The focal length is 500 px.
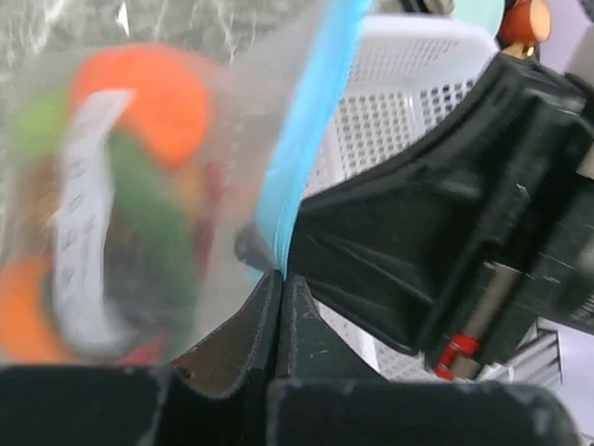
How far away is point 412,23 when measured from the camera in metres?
0.434

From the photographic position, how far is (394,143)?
56.4cm

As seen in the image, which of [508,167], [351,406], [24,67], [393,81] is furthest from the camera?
[393,81]

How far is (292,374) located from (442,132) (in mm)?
113

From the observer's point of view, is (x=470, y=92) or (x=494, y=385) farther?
(x=470, y=92)

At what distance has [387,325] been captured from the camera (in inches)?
6.86

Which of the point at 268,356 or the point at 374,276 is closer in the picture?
the point at 268,356

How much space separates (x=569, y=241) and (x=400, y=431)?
0.393ft

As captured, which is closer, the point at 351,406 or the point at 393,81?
the point at 351,406

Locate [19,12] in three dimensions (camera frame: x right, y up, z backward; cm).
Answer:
(-19.2, 14.7, -34.4)

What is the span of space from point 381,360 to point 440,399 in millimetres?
501

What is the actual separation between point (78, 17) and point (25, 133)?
97mm

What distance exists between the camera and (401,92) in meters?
0.568

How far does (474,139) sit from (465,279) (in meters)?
0.043

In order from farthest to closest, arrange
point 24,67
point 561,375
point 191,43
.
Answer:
point 561,375, point 191,43, point 24,67

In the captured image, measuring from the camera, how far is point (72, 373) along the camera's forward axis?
0.034 meters

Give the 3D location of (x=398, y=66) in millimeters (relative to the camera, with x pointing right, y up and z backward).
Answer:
(104, 159, -501)

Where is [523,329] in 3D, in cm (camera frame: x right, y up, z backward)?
(6.7, -3.1, -14.4)

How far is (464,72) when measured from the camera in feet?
1.766

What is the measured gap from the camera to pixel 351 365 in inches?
3.19

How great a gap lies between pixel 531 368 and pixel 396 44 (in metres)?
0.573

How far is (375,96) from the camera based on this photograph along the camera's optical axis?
1.794ft

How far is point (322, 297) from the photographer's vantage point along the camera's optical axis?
0.592 feet
